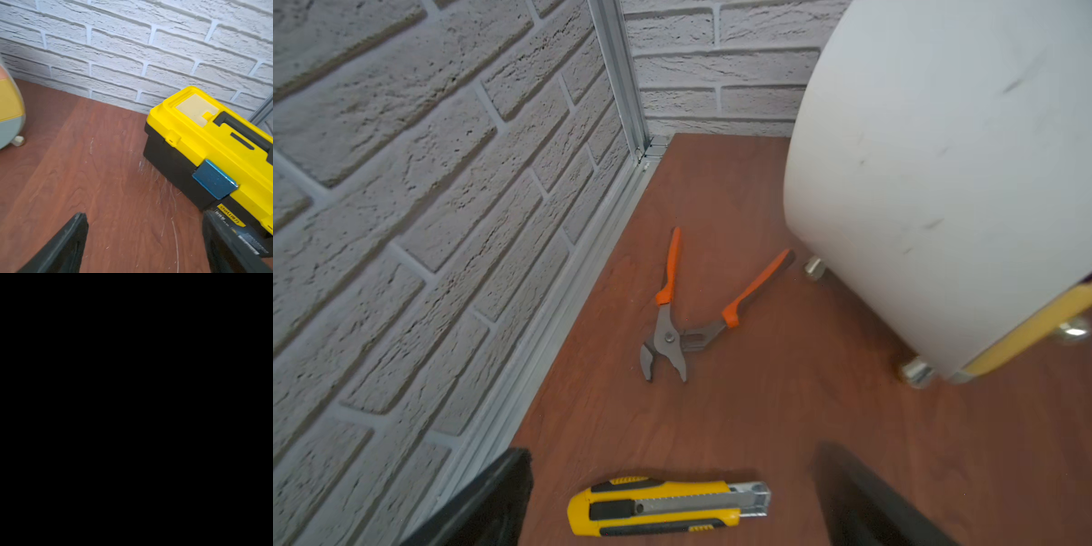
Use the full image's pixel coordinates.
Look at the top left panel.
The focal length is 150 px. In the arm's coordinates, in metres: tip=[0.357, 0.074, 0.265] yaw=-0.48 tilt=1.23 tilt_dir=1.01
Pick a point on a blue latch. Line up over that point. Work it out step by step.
Blue latch: at (214, 182)
Going straight down, the gripper lands at: (113, 265)
Error right in the picture: about 0.161 m
Error up in the picture: about 0.110 m
Picture right, in the arm's axes = (cos(yaw), sin(yaw)) = (cos(-0.48), sin(-0.48)) = (0.887, -0.462)
Picture up, in the arm's axes = (-sin(yaw), cos(yaw)) = (0.462, 0.887)
Move = error right * picture right + error up * picture up = 0.161 * (0.887, -0.462) + 0.110 * (0.462, 0.887) = (0.194, 0.023) m
New position = tip + move = (0.357, 0.074) + (0.194, 0.023) = (0.551, 0.097) m
Distance to move = sqrt(0.194^2 + 0.023^2) = 0.195 m
Already lined up (within 0.02 m)? 0.195 >= 0.02, so no
